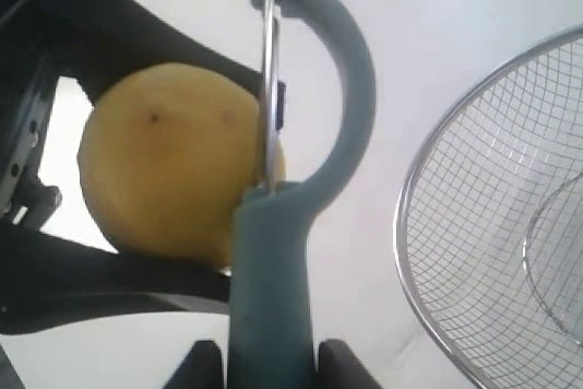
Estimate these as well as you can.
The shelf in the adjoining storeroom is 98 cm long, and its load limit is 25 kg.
Operator: How wide does the object seen at (170, 163) measure, in inches?
Robot: 1.7 inches
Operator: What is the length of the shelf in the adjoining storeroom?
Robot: The shelf in the adjoining storeroom is 98 cm long.
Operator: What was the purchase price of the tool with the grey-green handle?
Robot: The photo cannot tell.
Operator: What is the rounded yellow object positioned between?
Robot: Two black gripper jaws.
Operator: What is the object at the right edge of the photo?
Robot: It is a round metal wire mesh basket or strainer.
